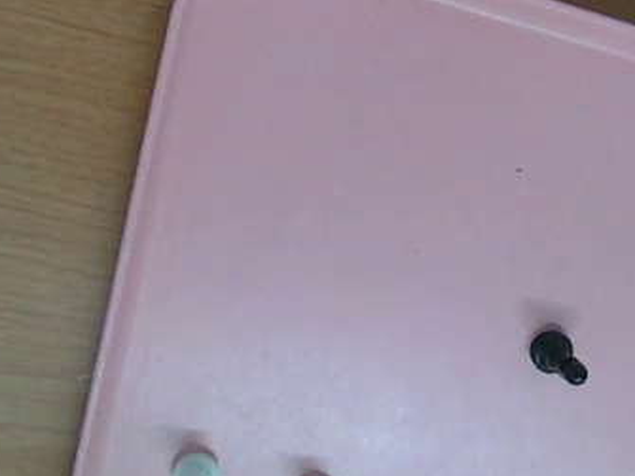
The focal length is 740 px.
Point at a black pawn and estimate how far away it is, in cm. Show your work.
Pixel: (550, 351)
Edge pixels: (535, 336), (582, 383)
Size in pixels = sqrt((582 - 535)^2 + (383 - 336)^2) = 66 px
Actual size: about 2.4 cm
Depth = focal length * actual size / size in pixels = 740 * 2.4 / 66 = 26.9 cm
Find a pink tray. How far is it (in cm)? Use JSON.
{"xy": [412, 165], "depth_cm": 24.8}
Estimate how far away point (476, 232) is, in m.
0.26
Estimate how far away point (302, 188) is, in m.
0.24
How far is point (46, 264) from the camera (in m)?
0.24
